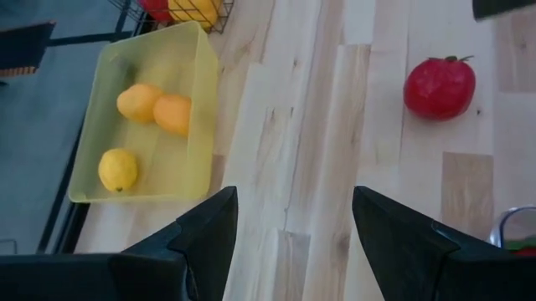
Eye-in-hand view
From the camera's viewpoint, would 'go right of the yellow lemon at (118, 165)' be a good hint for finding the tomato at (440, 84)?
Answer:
yes
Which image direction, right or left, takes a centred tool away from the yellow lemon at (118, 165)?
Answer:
right
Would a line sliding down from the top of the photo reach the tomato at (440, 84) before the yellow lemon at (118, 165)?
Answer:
yes
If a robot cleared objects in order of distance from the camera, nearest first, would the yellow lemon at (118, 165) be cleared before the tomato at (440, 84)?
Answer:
no
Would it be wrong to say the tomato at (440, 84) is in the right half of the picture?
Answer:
no
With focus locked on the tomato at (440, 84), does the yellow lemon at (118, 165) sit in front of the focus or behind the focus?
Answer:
behind the focus
